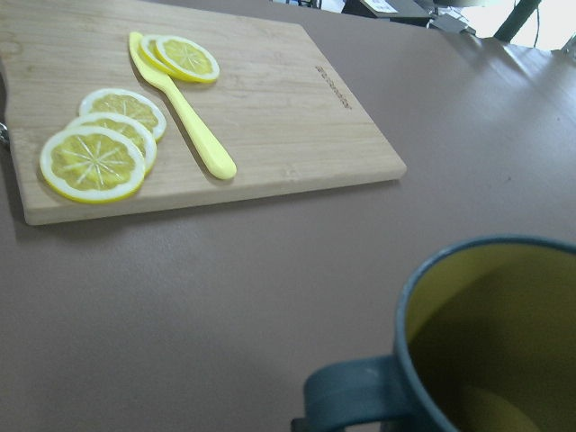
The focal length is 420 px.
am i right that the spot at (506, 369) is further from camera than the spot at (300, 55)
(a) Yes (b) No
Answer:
(b)
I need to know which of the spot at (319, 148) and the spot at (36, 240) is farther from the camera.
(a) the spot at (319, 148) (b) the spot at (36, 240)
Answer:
(a)
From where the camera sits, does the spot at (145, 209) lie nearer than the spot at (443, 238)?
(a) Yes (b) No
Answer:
(a)
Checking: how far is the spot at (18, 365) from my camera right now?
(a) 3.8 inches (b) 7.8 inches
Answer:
(b)
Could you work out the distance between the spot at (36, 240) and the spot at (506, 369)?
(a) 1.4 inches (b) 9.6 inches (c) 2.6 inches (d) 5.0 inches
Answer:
(b)
